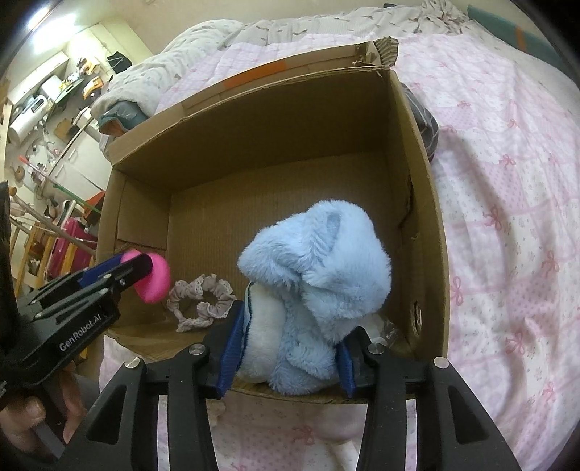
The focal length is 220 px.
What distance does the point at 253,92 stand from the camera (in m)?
0.122

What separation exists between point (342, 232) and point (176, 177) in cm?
23.2

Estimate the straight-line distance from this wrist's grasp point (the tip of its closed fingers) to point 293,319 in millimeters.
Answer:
41

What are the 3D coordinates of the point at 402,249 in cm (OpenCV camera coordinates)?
(9.3, -0.2, 16.5)

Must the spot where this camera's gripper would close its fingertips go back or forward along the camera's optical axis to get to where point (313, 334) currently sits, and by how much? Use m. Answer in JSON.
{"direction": "back", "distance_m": 0.043}

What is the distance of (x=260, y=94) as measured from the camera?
0.125 m

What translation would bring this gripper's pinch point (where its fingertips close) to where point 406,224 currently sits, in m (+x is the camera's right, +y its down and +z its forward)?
(0.086, -0.056, 0.018)

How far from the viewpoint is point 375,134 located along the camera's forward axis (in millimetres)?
165

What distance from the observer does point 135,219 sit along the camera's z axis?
0.719 feet

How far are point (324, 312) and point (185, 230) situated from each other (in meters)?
0.235

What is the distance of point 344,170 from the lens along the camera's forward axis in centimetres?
20.0

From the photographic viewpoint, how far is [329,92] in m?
0.122

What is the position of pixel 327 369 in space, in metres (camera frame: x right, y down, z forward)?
(0.017, 0.050, 0.084)

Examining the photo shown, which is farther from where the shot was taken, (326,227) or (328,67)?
(328,67)

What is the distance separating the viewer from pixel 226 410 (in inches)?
6.64

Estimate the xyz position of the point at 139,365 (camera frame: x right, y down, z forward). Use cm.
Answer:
(-5.6, 4.3, 6.2)

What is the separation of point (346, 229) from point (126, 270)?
0.159m

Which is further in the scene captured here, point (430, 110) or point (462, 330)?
point (430, 110)

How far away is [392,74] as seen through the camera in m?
0.093

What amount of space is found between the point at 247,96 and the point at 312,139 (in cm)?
7.5

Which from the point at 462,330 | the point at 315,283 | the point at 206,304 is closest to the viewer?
the point at 315,283

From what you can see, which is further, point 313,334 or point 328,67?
point 328,67

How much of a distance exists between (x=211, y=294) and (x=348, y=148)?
0.197m

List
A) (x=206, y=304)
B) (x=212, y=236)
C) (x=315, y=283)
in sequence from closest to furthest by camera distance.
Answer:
(x=315, y=283) < (x=206, y=304) < (x=212, y=236)

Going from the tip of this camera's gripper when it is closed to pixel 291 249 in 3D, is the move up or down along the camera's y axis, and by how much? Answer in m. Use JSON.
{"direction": "up", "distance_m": 0.037}

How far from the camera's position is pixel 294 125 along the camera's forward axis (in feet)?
0.528

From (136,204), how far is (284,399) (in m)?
0.255
